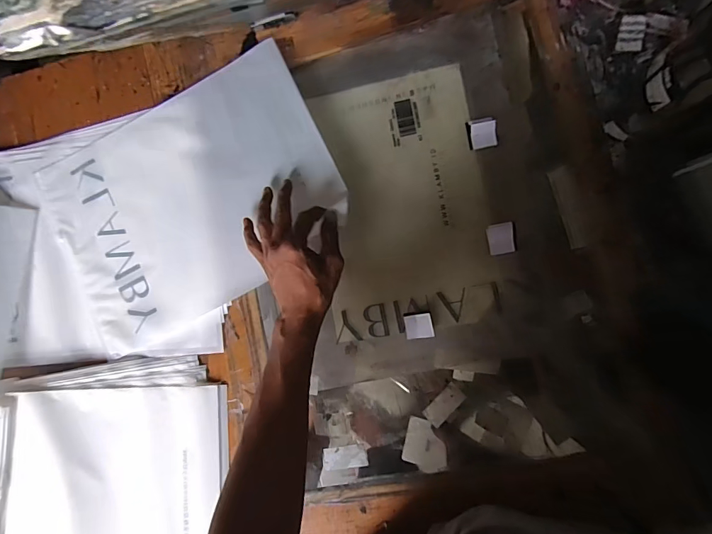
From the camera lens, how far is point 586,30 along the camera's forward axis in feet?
1.803

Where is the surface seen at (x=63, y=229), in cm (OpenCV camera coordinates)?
(-42.1, -5.4, 56.3)

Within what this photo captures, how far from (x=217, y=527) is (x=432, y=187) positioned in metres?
0.436

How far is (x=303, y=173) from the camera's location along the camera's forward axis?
524mm

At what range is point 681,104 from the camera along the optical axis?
1.478 feet

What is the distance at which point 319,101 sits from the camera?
54.8cm

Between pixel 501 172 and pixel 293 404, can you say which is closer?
pixel 293 404

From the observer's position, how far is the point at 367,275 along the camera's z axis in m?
0.546

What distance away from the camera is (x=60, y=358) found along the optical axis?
559 millimetres

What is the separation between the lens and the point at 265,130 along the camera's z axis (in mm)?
542

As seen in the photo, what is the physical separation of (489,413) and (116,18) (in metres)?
0.540

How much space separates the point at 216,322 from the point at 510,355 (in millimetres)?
377

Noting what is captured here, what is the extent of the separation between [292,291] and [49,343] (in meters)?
0.395

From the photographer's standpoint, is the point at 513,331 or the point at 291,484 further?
the point at 513,331

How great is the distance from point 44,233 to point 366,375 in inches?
19.66

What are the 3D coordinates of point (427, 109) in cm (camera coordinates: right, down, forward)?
(9.0, -20.4, 55.7)

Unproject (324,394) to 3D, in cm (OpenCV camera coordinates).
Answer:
(-4.3, 16.7, 54.5)

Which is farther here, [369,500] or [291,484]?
[369,500]

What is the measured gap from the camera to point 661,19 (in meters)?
0.534

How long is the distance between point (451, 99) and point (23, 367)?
68.9 cm

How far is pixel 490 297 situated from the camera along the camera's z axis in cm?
54.0
